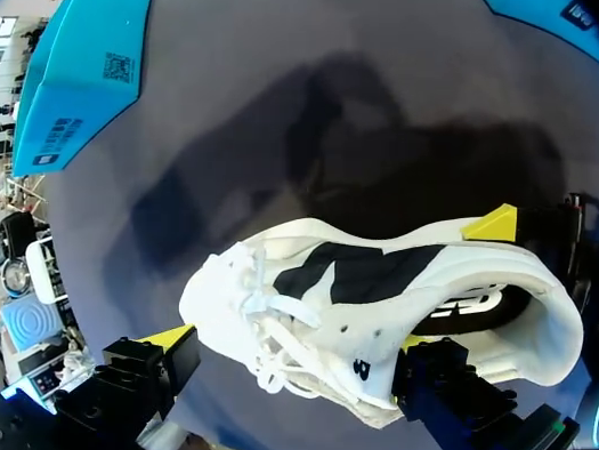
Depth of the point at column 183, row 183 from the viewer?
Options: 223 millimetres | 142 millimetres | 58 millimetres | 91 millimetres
223 millimetres
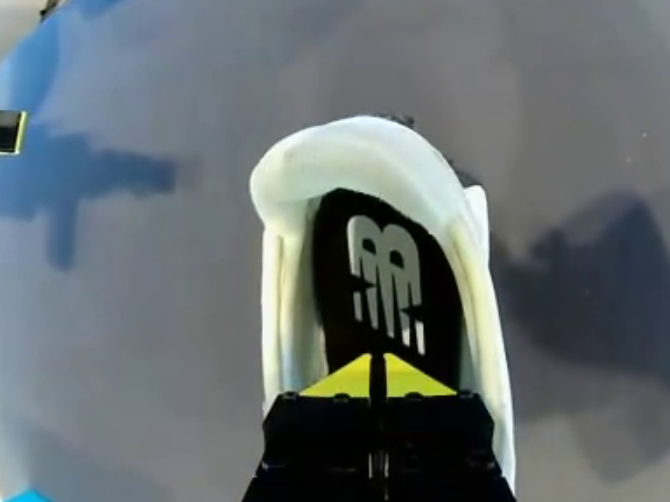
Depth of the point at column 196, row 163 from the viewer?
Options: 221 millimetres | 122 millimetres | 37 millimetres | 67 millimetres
221 millimetres
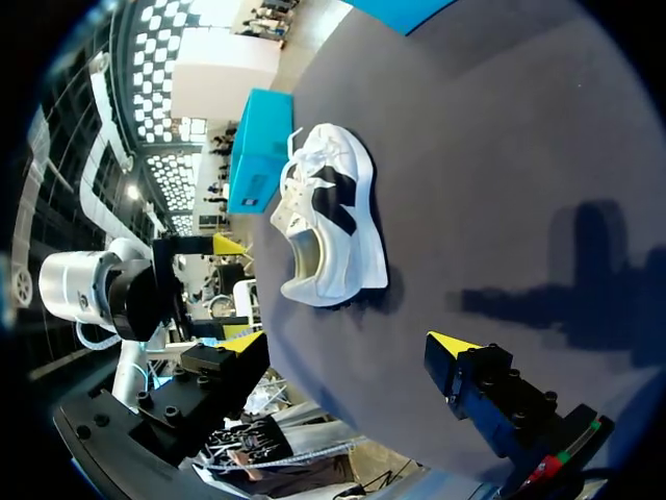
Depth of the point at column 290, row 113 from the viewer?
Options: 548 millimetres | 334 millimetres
548 millimetres
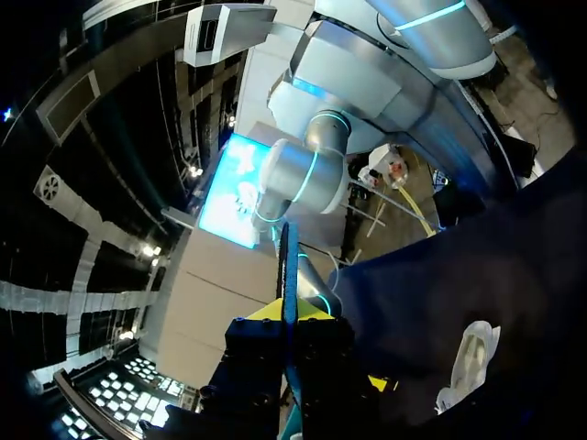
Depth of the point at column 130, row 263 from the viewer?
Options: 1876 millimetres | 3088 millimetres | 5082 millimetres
5082 millimetres
